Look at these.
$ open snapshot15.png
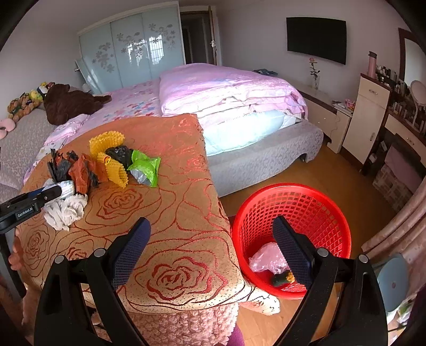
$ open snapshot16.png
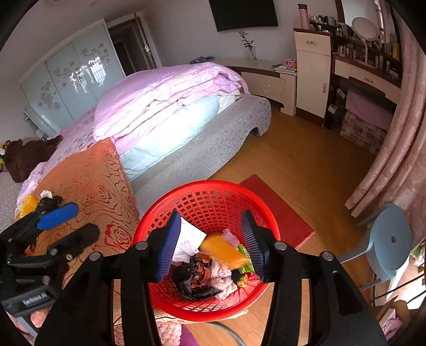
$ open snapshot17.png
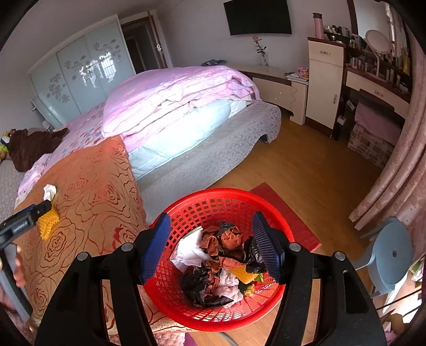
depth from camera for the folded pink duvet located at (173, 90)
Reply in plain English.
The estimated depth of the folded pink duvet located at (173, 90) from the camera is 69.8 centimeters.

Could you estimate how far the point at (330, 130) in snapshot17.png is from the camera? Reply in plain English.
The depth of the point at (330, 130) in snapshot17.png is 105.0 centimeters.

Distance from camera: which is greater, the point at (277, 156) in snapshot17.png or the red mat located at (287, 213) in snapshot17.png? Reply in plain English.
Looking at the point at (277, 156) in snapshot17.png and the red mat located at (287, 213) in snapshot17.png, the one further back is the point at (277, 156) in snapshot17.png.

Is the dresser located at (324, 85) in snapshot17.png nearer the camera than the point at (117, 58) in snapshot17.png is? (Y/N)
Y

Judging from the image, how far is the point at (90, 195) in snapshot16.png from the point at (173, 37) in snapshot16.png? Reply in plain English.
Measured in 3D, the distance from the point at (90, 195) in snapshot16.png to the point at (173, 37) in snapshot16.png is 350.6 centimeters.

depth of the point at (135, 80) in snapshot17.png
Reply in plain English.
The z-distance from the camera to the point at (135, 80) in snapshot17.png is 128.1 centimeters.

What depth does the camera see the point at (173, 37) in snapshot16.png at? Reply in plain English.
The point at (173, 37) in snapshot16.png appears at a camera distance of 232.9 centimeters.

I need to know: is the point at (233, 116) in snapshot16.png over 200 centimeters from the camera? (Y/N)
N

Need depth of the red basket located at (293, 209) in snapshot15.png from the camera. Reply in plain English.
From where the picture was taken, the red basket located at (293, 209) in snapshot15.png is about 30.9 centimeters away.

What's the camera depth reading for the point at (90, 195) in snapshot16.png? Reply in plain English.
Along the camera's viewing axis, the point at (90, 195) in snapshot16.png is 23.5 centimeters out.

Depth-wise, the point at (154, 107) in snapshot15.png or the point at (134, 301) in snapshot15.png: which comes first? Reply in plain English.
The point at (154, 107) in snapshot15.png and the point at (134, 301) in snapshot15.png differ in depth, and the closer of them is the point at (134, 301) in snapshot15.png.

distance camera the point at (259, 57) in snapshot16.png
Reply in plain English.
The z-distance from the camera to the point at (259, 57) in snapshot16.png is 145.1 centimeters.

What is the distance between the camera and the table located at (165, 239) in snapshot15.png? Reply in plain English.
The range from the camera to the table located at (165, 239) in snapshot15.png is 17.9 centimeters.

